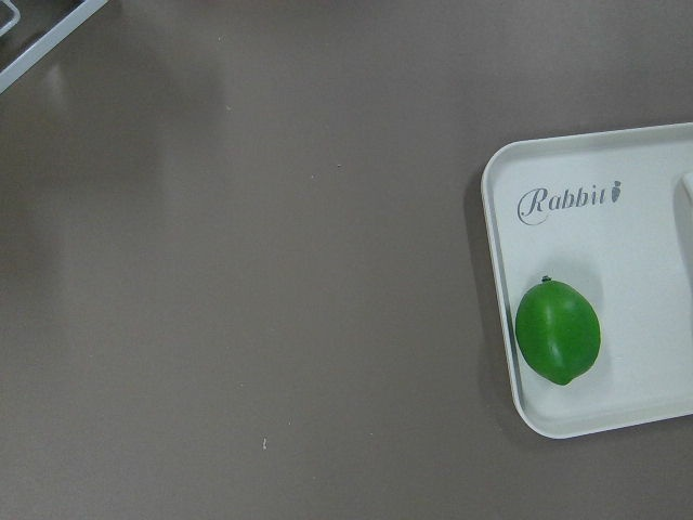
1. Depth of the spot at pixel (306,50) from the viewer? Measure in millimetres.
379 mm
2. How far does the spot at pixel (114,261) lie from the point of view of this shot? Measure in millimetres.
355 mm
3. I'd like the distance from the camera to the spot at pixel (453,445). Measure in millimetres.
371 mm
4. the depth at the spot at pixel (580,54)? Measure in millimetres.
401 mm
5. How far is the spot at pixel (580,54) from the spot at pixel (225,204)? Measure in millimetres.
303 mm
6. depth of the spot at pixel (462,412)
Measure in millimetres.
374 mm
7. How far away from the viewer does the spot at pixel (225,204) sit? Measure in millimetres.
366 mm
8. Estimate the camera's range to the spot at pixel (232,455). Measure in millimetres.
356 mm
